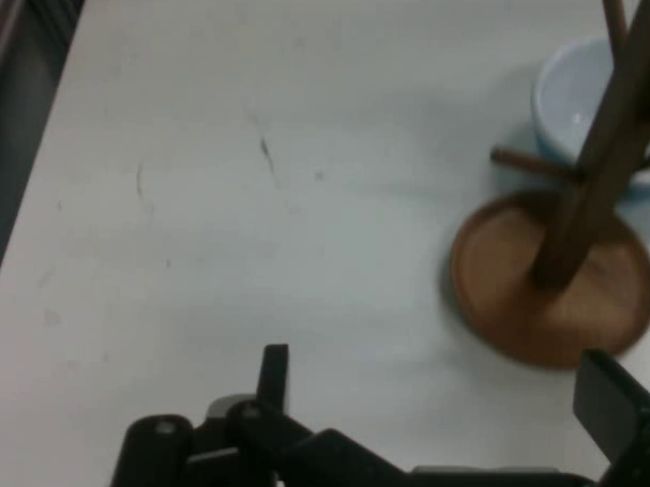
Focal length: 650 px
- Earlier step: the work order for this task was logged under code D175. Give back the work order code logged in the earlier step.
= Code D175
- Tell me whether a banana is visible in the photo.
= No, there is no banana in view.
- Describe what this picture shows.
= A black gripper is held over a scuffed white surface, with a brown wooden stand with pegs and a pale rounded dish on the right.
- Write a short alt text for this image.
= Gripper view of a wooden peg stand and a pale dish on a white tabletop.
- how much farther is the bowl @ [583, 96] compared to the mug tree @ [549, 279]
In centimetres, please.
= 8.1
